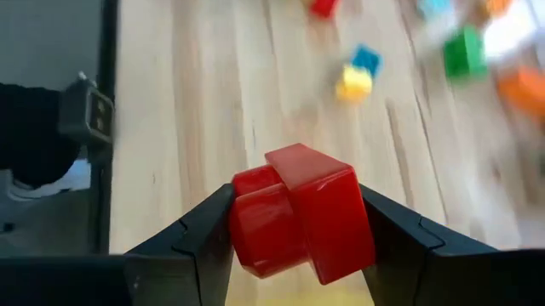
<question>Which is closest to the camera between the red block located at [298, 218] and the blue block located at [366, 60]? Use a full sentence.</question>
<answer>Of the red block located at [298, 218] and the blue block located at [366, 60], nearest the camera position is the red block.</answer>
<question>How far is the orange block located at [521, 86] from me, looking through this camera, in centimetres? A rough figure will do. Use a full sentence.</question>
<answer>Measured from the camera, the orange block located at [521, 86] is 34 centimetres away.</answer>
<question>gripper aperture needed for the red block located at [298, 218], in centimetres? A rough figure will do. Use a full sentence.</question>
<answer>Measured across, the red block located at [298, 218] comes to 4 centimetres.</answer>
